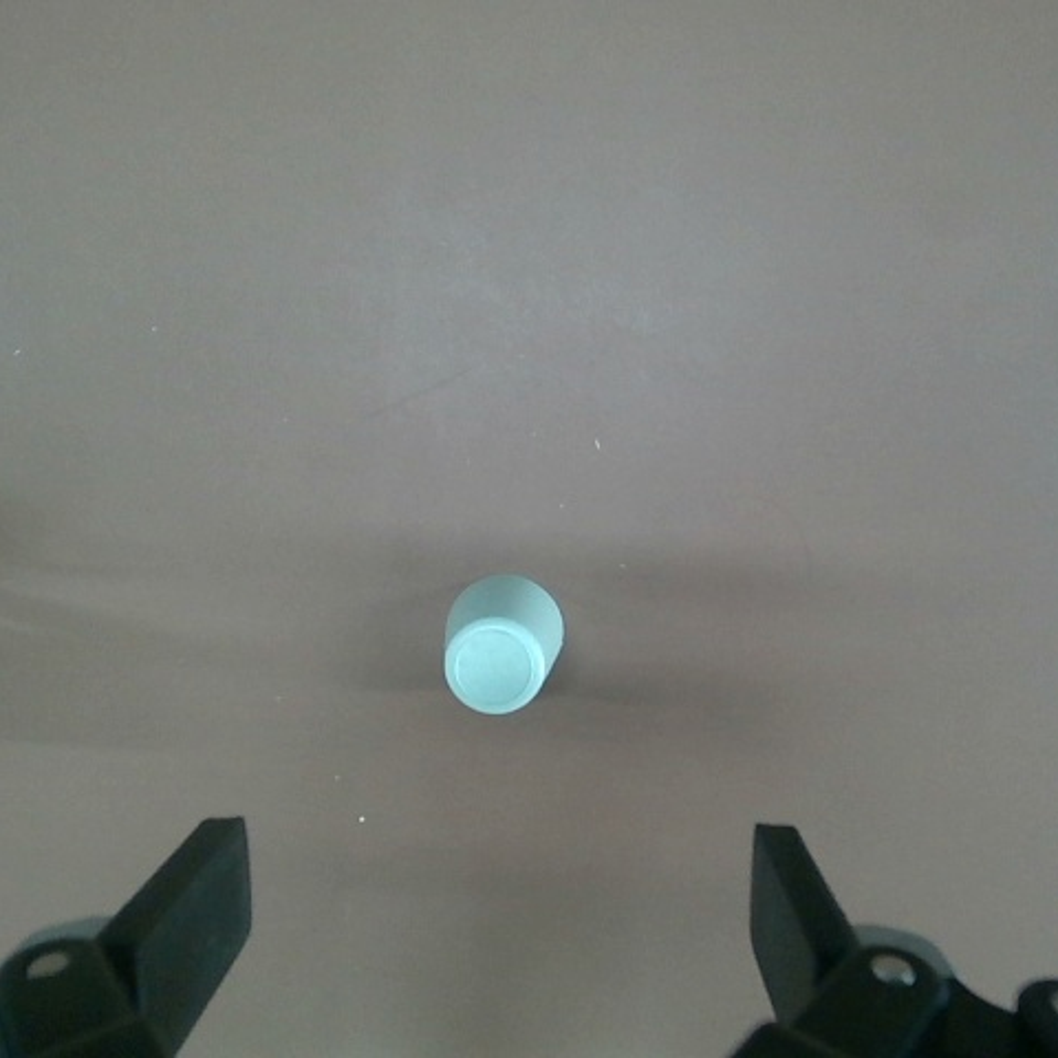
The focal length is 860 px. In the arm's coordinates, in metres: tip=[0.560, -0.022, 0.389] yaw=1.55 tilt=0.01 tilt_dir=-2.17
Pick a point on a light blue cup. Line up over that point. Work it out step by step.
Light blue cup: pixel (503, 622)
Going straight down, the gripper lands at: (547, 557)
Offset right in the picture ~ -0.023 m
Offset up in the picture ~ -0.023 m
Picture right, in the arm's axes = (cos(yaw), sin(yaw)) = (cos(1.55), sin(1.55)) = (0.021, 1.000)
Picture up, in the arm's axes = (-sin(yaw), cos(yaw)) = (-1.000, 0.021)
Move = offset right * picture right + offset up * picture up = -0.023 * (0.021, 1.000) + (-0.023) * (-1.000, 0.021) = (0.023, -0.023) m
Goal = tip + move = (0.560, -0.022) + (0.023, -0.023) = (0.583, -0.045) m
Length of the move = sqrt(0.023**2 + (-0.023)**2) = 0.033 m
Already lined up (within 0.02 m)? 0.033 >= 0.02, so no
